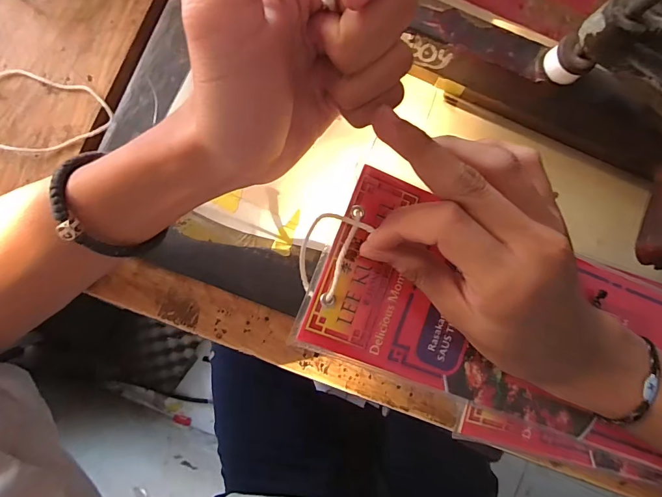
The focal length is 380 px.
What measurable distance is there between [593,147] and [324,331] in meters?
0.230

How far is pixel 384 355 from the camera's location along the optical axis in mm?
213

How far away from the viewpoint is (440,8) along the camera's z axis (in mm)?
225

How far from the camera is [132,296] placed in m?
0.258

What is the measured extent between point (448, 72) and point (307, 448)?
1.712 ft

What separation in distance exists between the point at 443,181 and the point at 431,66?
0.124 metres

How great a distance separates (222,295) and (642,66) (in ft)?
0.885

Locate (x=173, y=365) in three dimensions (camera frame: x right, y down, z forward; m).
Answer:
(-0.442, 0.330, 1.066)

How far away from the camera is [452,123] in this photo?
0.285m

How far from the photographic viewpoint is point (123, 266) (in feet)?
0.848

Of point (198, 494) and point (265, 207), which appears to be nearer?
point (265, 207)

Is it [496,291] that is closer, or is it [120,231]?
[496,291]

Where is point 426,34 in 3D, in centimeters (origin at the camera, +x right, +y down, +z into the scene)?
(5.6, -12.6, 22.4)

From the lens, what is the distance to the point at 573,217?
0.286m

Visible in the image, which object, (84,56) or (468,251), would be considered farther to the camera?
(84,56)

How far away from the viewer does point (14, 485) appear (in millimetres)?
208

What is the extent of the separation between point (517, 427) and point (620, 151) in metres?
0.197

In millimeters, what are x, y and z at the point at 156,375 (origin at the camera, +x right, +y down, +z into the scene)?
(-485, 353, 1054)

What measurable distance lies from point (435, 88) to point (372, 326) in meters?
0.184

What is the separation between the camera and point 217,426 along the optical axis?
1.880 feet

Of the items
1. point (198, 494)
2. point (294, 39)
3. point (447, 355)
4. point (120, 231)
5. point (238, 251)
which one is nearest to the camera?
point (294, 39)

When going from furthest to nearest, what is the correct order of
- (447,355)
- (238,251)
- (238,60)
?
(238,251) → (447,355) → (238,60)

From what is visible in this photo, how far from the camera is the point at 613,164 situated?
27.1 centimetres
